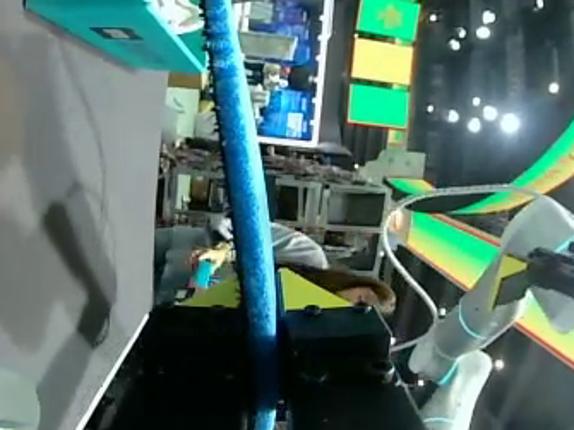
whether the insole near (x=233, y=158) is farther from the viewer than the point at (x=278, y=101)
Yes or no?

No.

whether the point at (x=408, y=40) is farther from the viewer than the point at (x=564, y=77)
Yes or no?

Yes.

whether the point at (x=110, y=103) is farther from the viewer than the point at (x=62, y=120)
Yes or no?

Yes.

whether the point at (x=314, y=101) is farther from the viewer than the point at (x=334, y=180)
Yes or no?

Yes.

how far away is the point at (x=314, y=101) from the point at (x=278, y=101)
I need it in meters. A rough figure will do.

0.7 m.

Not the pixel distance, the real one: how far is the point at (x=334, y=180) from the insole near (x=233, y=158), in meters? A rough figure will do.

2.4 m.

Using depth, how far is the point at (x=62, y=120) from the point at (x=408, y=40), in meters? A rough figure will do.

7.2 m.

